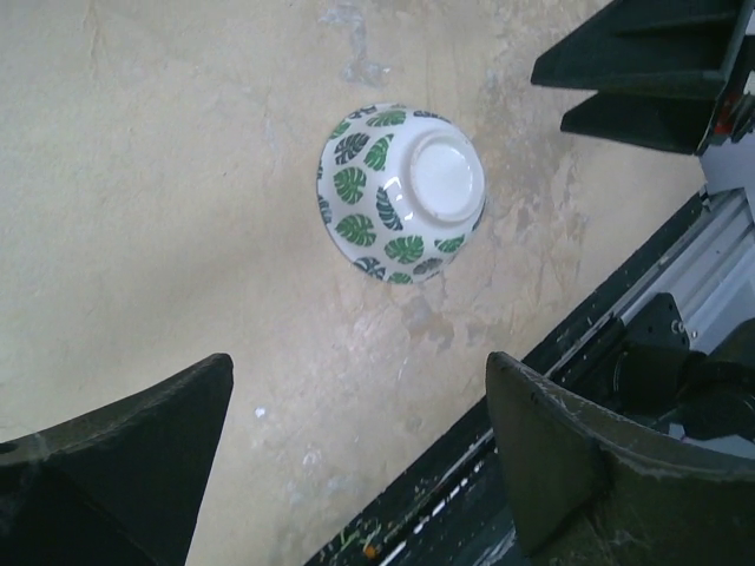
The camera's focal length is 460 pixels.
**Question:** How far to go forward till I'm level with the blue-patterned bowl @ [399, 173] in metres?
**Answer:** Something like 0.142m.

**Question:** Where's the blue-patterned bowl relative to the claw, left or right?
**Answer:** That's right.

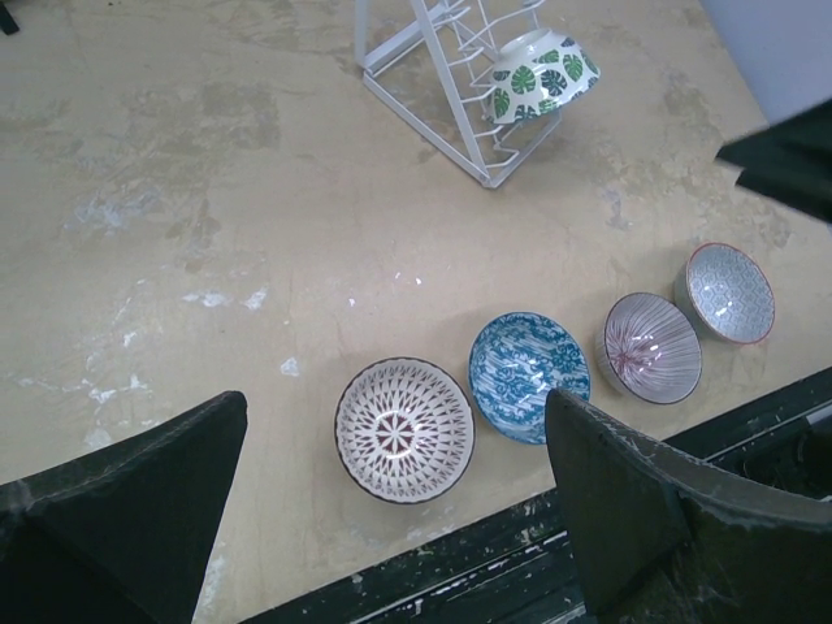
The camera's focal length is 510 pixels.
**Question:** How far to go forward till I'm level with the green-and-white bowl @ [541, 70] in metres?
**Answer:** Something like 0.404m.

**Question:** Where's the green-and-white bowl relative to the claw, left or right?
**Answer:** That's right.

